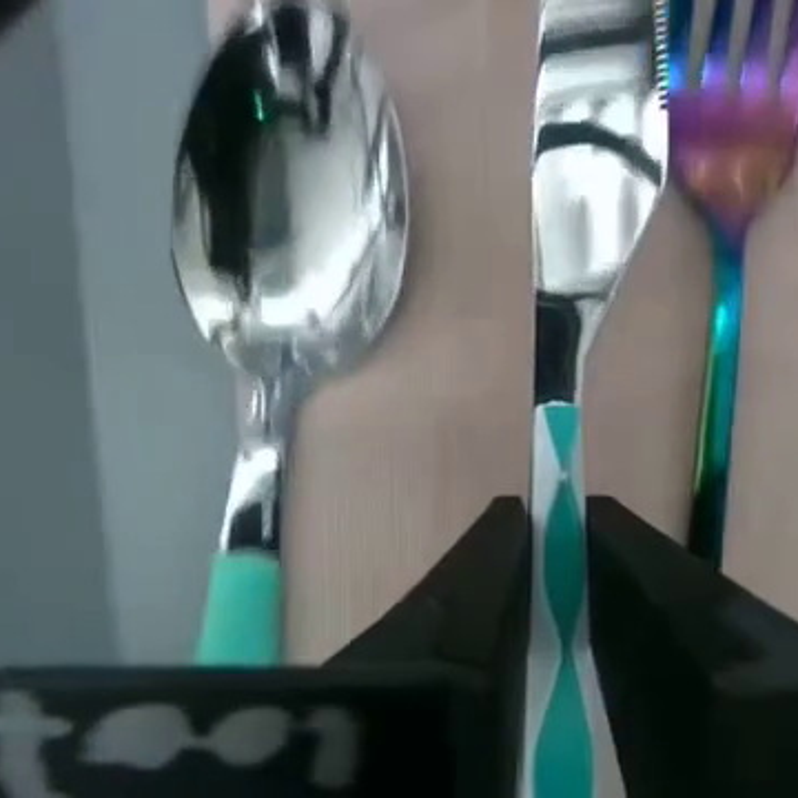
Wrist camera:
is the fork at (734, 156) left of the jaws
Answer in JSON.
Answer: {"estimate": false}
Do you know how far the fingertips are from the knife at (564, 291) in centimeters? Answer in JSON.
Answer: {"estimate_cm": 3.7}
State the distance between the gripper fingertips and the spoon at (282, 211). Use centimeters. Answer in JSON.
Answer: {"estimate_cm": 6.8}
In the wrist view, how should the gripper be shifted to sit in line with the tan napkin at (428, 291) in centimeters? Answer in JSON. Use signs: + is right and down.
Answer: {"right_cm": -2.2, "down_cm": -3.2}
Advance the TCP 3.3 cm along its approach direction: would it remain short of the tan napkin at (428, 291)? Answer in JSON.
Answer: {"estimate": false}
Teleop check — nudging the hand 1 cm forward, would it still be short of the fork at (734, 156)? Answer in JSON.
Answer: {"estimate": true}
